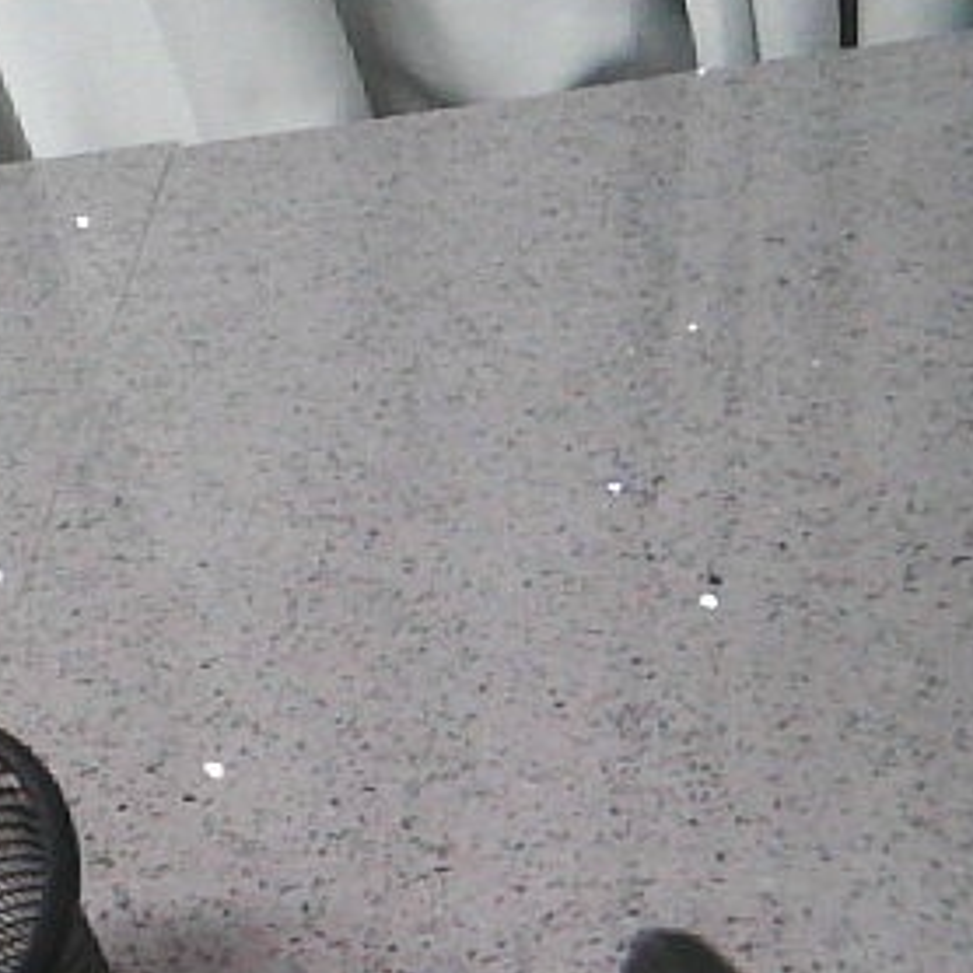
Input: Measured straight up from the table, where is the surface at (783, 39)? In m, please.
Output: 0.000 m
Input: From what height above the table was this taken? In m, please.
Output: 0.281 m
